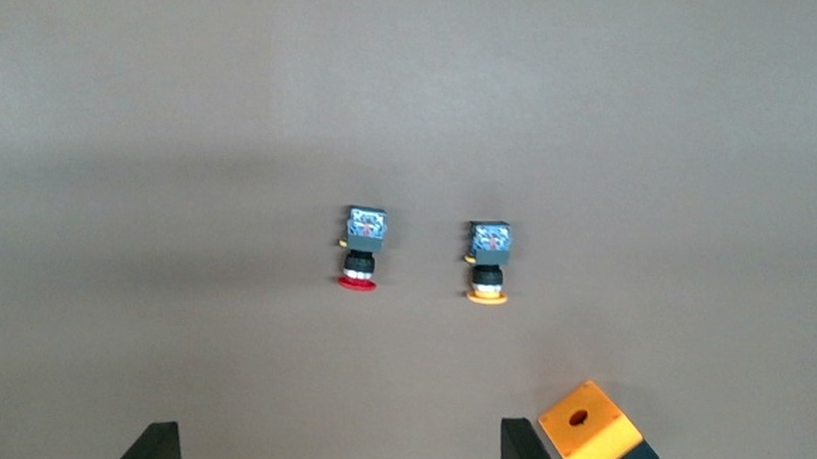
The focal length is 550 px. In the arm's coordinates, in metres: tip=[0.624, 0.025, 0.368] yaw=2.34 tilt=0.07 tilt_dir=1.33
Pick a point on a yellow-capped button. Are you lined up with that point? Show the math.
Yellow-capped button: at (489, 261)
Spot straight below the gripper: (346, 229)
Gap right in the picture ≈ 0.134 m
Gap up in the picture ≈ -0.032 m
Picture right, in the arm's axes = (cos(yaw), sin(yaw)) = (cos(2.34), sin(2.34)) = (-0.696, 0.718)
Picture up, in the arm's axes = (-sin(yaw), cos(yaw)) = (-0.718, -0.696)
Move = gap right × picture right + gap up × picture up = 0.134 × (-0.696, 0.718) + (-0.032) × (-0.718, -0.696) = (-0.070, 0.118) m
Goal = tip + move = (0.624, 0.025) + (-0.070, 0.118) = (0.554, 0.143) m
Length of the move = √((-0.070)² + 0.118²) = 0.137 m
Lined up (within 0.02 m)? 0.137 ≥ 0.02, so no
